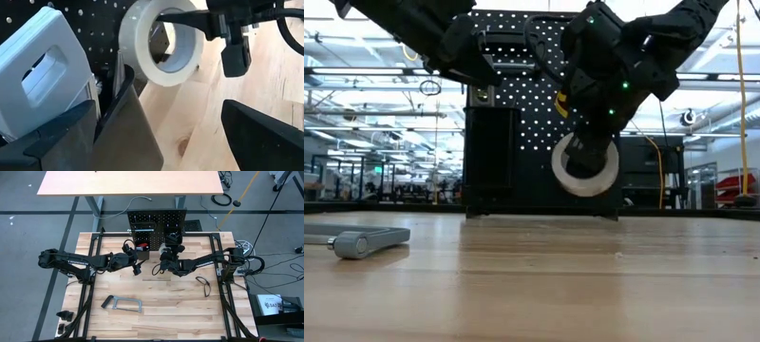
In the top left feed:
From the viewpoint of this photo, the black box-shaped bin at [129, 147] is 7 inches away.
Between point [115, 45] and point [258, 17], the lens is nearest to point [258, 17].
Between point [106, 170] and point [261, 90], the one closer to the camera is point [106, 170].
